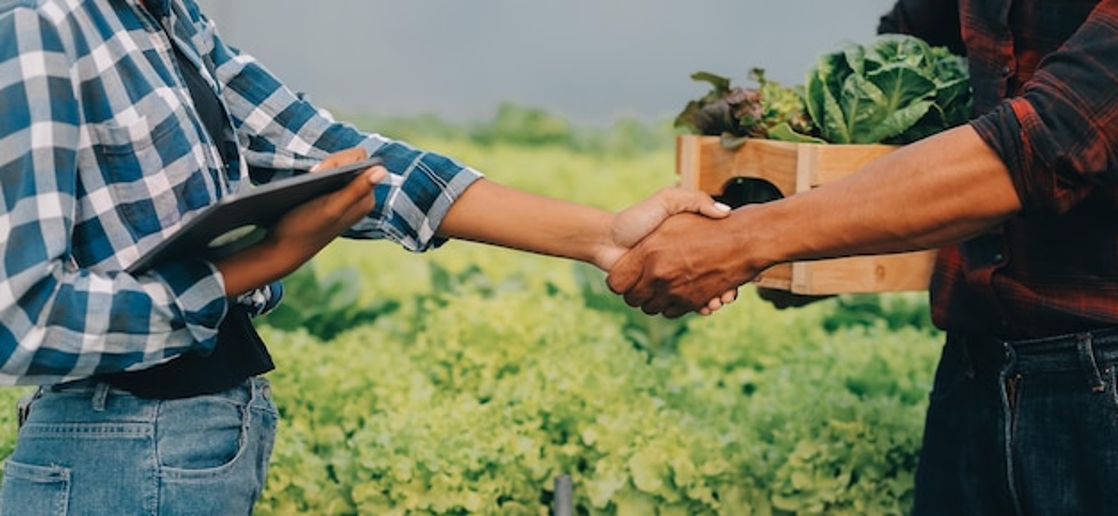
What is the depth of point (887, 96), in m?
3.141
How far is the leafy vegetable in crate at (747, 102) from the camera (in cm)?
330.5
